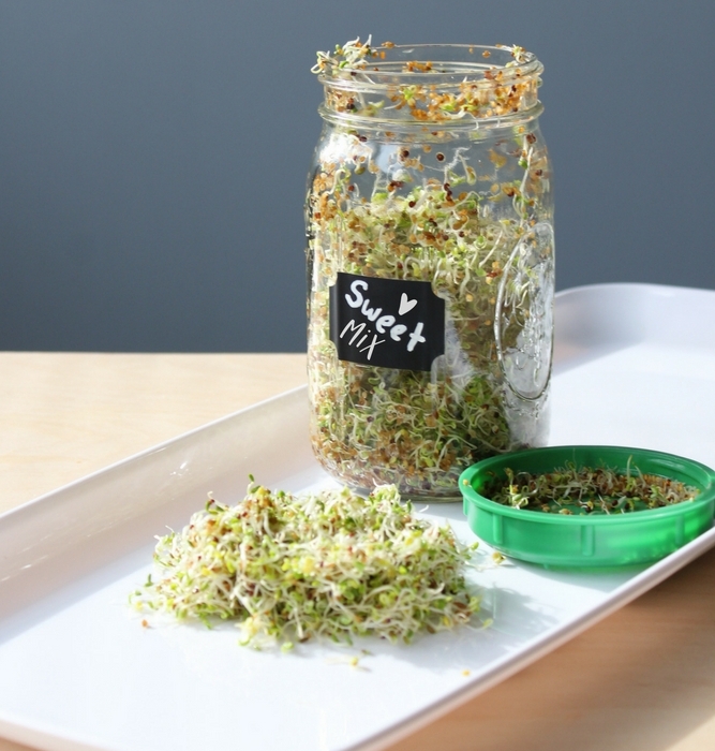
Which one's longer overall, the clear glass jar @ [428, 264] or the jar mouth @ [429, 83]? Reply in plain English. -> In reality, between the clear glass jar @ [428, 264] and the jar mouth @ [429, 83], the bigger object is the clear glass jar.
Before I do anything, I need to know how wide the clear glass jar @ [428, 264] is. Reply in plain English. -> Width-wise, the clear glass jar @ [428, 264] comes in at 9.2 cm.
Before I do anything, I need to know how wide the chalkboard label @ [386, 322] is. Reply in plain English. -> The width across the chalkboard label @ [386, 322] works out to 4.4 cm.
